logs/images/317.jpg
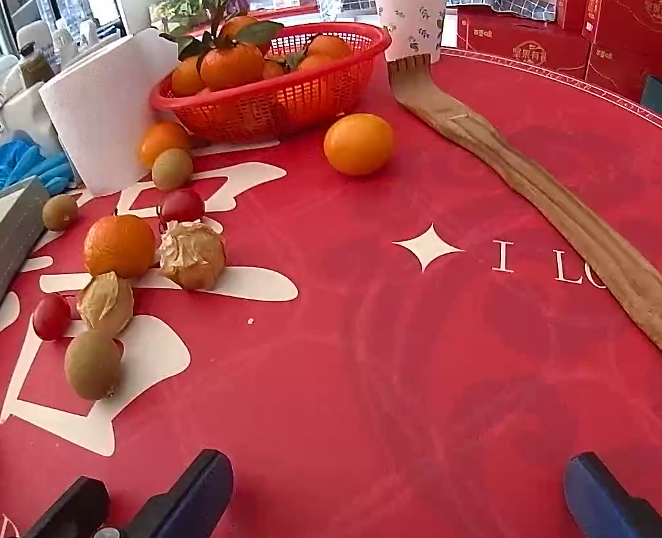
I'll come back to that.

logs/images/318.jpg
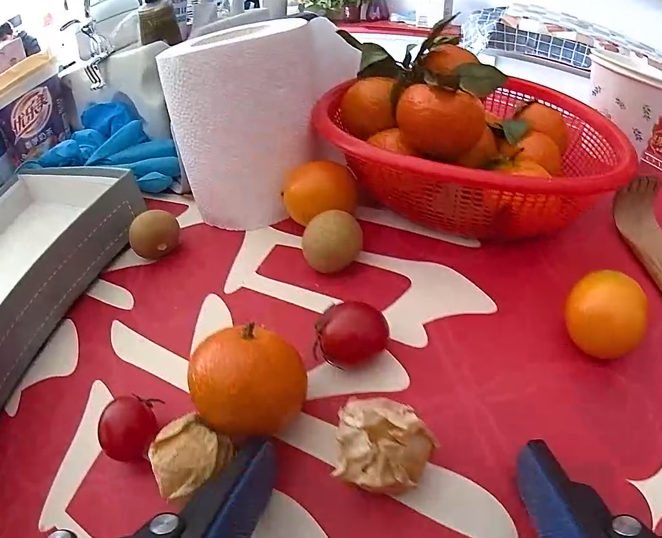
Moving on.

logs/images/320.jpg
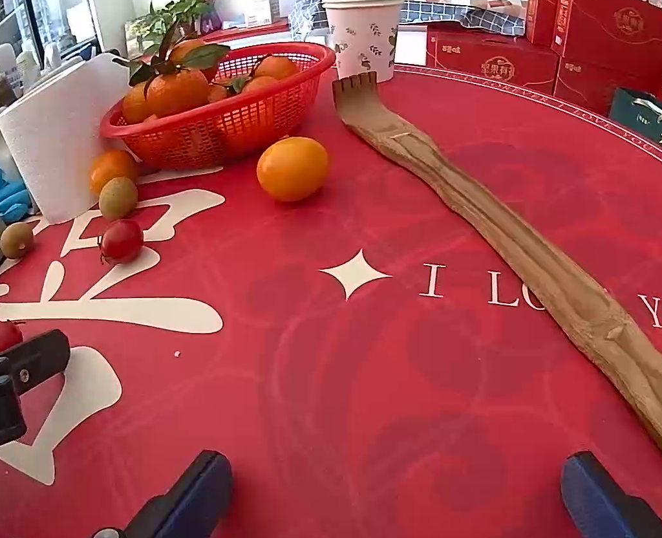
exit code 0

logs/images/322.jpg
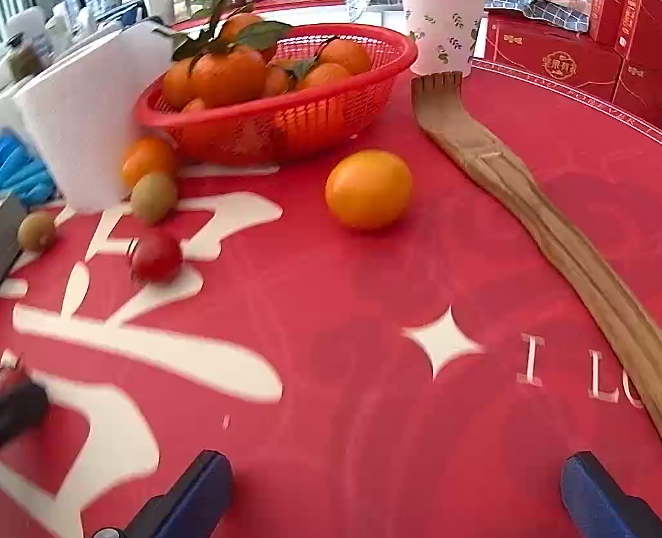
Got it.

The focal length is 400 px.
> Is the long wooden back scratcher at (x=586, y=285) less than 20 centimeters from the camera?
Yep.
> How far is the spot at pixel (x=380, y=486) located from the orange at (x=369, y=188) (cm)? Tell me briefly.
Looks like 10.7 centimeters.
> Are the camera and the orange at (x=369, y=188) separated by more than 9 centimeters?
Yep.
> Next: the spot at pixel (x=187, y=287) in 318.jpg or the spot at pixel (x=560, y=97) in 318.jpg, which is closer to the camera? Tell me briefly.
The closer one is the spot at pixel (x=187, y=287) in 318.jpg.
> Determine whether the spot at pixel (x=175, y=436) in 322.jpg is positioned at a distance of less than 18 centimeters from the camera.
Yep.
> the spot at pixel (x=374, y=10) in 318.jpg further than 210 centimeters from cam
Nope.
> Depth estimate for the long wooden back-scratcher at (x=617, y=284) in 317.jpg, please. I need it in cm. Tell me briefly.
I'd estimate 12.9 centimeters.
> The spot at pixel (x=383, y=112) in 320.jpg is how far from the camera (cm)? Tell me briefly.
Estimated at 26.3 centimeters.
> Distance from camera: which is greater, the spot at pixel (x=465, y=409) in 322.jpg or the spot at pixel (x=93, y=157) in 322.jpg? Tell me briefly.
It would be the spot at pixel (x=93, y=157) in 322.jpg.
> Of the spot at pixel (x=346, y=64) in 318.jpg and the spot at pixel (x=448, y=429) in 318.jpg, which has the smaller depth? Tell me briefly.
The spot at pixel (x=448, y=429) in 318.jpg, I think.
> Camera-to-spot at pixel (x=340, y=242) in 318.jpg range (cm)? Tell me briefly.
Depth: 16.4 centimeters.
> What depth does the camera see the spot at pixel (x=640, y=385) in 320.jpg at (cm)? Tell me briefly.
10.0 centimeters, roughly.
